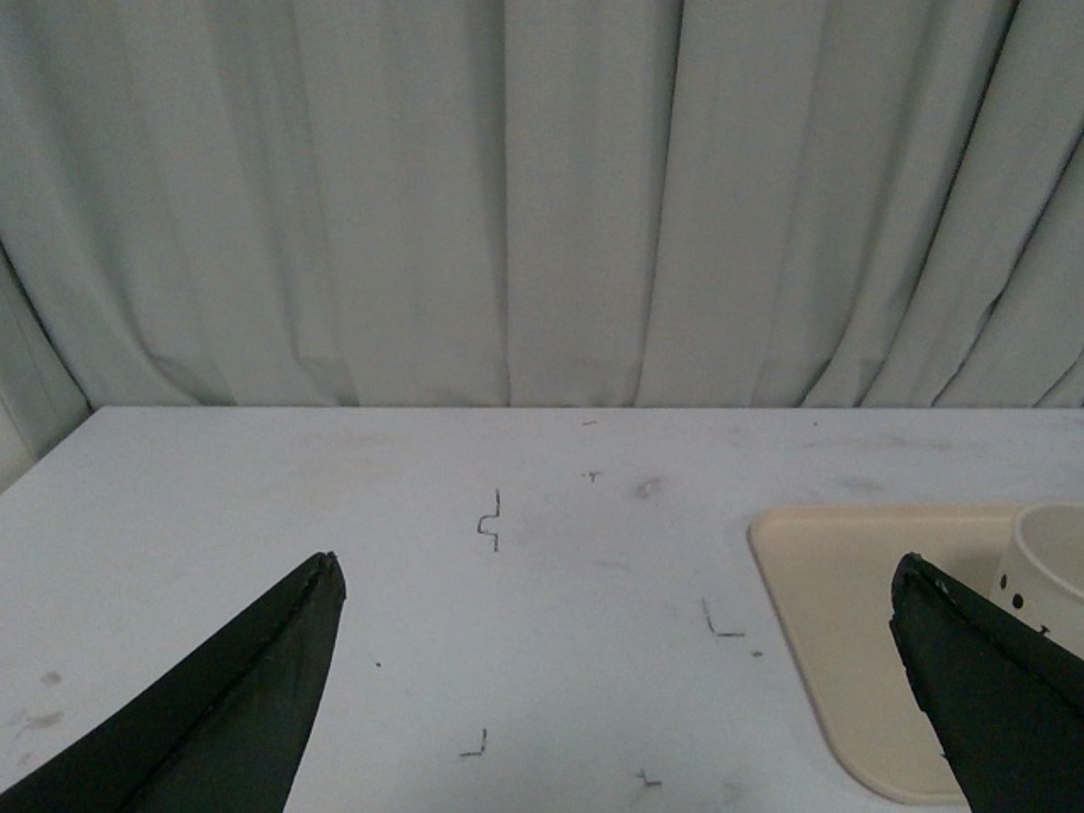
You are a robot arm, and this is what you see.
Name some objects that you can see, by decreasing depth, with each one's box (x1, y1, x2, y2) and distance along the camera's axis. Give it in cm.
- gray curtain: [0, 0, 1084, 406], 51.0 cm
- white cup: [989, 503, 1084, 657], 33.6 cm

